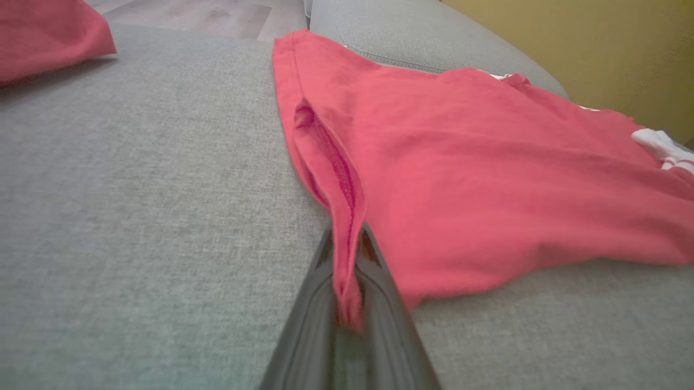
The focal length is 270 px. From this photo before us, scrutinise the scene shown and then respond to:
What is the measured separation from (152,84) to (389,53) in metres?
0.413

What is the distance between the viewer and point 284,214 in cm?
10.7

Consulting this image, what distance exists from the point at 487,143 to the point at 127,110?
198 mm

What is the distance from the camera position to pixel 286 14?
1.764m

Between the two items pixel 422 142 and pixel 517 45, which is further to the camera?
pixel 517 45

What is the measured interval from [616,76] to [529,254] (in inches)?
28.53

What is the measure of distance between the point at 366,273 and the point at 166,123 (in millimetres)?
125

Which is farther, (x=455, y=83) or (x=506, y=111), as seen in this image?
(x=455, y=83)

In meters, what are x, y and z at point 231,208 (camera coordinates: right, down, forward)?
(-0.045, 0.000, 0.104)

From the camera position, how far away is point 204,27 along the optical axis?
1270 mm

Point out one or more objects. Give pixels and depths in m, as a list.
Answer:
- garment (488,179): 0.138 m

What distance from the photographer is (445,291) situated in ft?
0.316

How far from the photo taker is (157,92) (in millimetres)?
146

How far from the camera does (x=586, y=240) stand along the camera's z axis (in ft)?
0.377

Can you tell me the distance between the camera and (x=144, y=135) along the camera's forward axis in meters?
0.121

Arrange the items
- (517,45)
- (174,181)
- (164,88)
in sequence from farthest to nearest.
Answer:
(517,45), (164,88), (174,181)

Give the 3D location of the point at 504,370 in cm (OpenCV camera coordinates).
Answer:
(5.2, 5.4, 8.6)

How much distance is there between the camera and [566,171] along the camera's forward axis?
15.3cm
